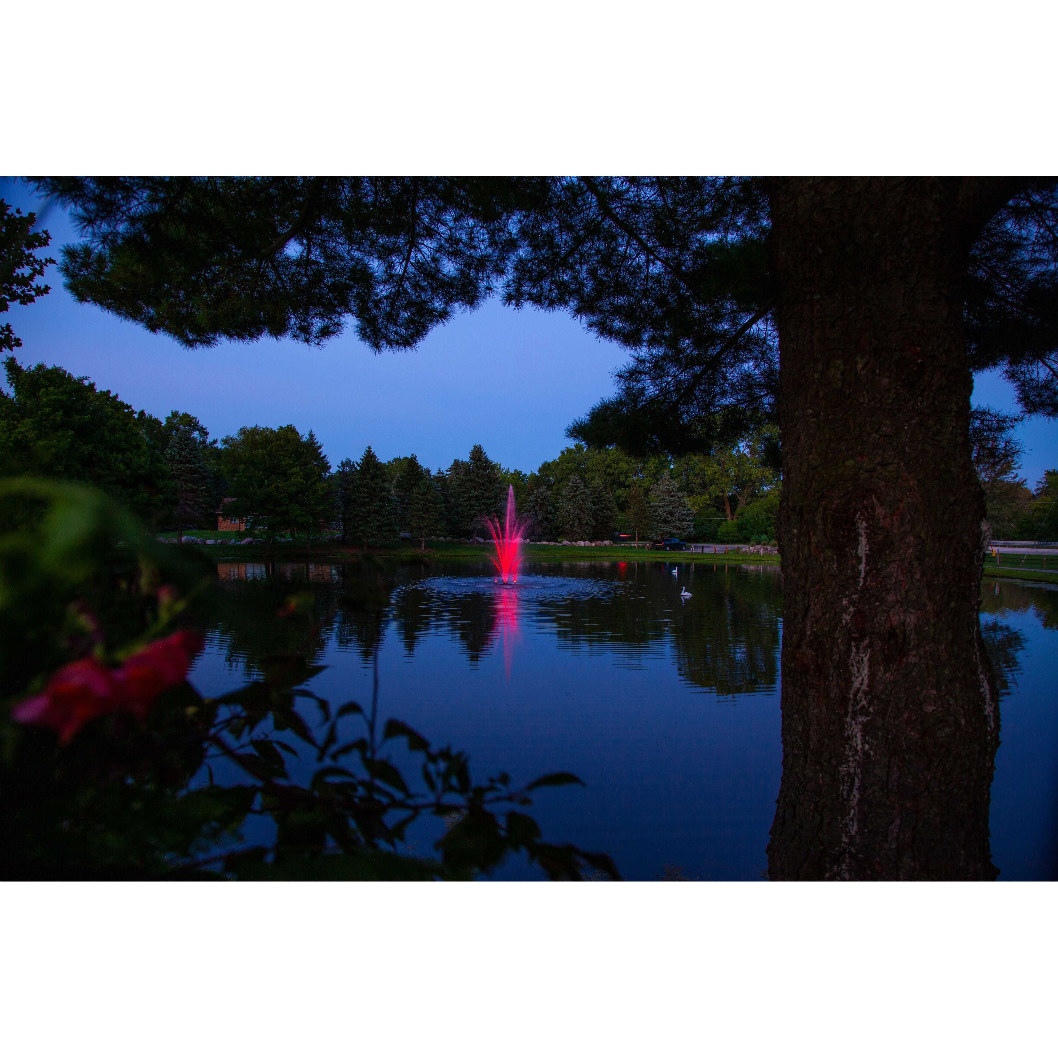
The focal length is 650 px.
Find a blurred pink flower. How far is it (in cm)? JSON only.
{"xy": [109, 687], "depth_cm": 32.9}
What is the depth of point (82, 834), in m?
0.405
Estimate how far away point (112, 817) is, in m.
0.402
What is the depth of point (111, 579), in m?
0.367
